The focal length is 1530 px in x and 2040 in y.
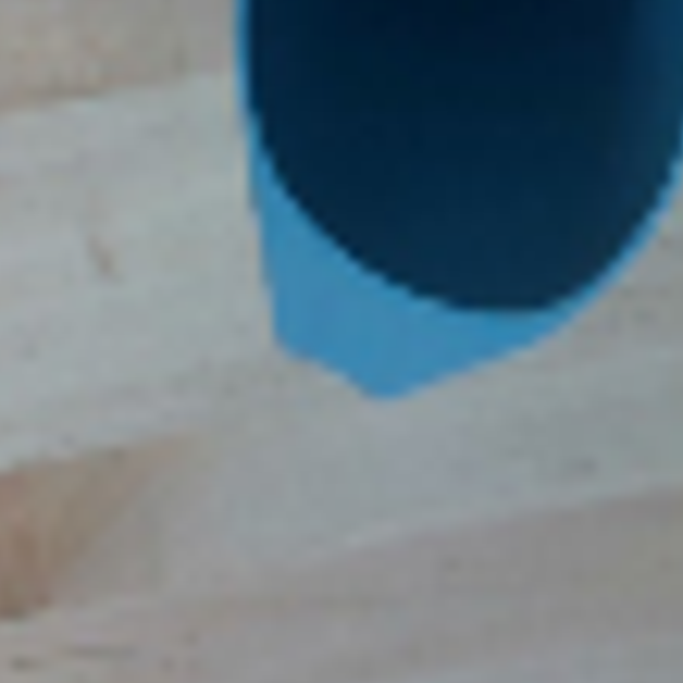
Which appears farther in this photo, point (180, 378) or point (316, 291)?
point (180, 378)

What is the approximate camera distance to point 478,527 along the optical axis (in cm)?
42.0

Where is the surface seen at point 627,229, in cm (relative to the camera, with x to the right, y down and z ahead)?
(4.8, -1.4, 25.6)

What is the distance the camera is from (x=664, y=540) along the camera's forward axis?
419 mm

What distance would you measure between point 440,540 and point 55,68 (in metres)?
0.14

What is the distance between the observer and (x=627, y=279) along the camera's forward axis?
38.6cm

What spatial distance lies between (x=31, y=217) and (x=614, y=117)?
0.540ft

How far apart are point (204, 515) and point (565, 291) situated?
184 millimetres

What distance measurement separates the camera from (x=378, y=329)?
27.9 centimetres

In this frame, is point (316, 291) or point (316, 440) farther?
point (316, 440)

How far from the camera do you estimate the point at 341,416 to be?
407 millimetres

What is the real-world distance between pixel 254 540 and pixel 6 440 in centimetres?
6.8

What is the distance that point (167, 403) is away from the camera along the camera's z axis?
0.41m

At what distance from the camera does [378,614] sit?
0.43m

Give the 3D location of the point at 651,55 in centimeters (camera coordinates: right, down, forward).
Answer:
(5.7, -3.9, 27.5)

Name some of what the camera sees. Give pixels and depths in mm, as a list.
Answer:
- cup [465,6]: 338 mm

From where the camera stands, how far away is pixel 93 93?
0.37m
